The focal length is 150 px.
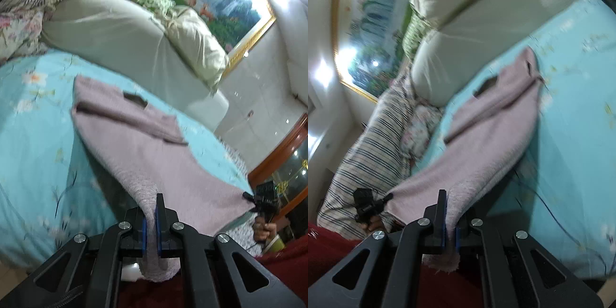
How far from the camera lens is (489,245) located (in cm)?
5.7

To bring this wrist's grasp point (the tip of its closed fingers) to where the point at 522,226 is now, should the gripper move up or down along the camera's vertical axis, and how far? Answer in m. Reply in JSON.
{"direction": "down", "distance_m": 0.062}

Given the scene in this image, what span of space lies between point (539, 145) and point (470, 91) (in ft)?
1.888

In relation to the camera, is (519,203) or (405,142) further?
(405,142)

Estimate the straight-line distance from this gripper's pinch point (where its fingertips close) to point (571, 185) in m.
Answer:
0.150

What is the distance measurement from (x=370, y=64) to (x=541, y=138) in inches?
63.60

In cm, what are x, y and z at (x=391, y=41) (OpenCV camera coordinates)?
(-55.1, -93.6, 81.9)

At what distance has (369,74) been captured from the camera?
118.1cm

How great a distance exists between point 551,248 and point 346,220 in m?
0.816

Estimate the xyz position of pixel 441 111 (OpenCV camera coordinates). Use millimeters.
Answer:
(-142, -305, 999)

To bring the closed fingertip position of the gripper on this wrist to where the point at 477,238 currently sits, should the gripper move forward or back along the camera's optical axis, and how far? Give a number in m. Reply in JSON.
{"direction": "back", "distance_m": 0.061}

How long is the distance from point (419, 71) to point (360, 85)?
121.7 cm

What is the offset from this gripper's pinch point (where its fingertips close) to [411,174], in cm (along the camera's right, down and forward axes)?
(-31.2, 9.6, 77.6)

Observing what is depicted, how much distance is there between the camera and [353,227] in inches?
19.98

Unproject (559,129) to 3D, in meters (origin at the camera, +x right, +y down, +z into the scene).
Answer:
(0.160, -0.039, 0.196)

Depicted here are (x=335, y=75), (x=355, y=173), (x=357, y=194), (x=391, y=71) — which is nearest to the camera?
(x=357, y=194)

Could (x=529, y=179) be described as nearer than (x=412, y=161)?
Yes

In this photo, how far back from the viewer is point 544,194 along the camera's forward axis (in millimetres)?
170

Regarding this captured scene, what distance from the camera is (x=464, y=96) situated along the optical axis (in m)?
0.744

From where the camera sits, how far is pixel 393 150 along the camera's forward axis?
0.841 metres

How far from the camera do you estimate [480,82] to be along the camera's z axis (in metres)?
0.642

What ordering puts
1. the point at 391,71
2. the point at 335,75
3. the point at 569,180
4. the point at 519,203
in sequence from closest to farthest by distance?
1. the point at 569,180
2. the point at 519,203
3. the point at 391,71
4. the point at 335,75

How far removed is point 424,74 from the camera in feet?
2.581

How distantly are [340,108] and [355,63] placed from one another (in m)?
1.278

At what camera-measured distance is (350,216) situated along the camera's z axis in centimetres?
52.9

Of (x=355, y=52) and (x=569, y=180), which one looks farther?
(x=355, y=52)

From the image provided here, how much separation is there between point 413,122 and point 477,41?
0.670 metres
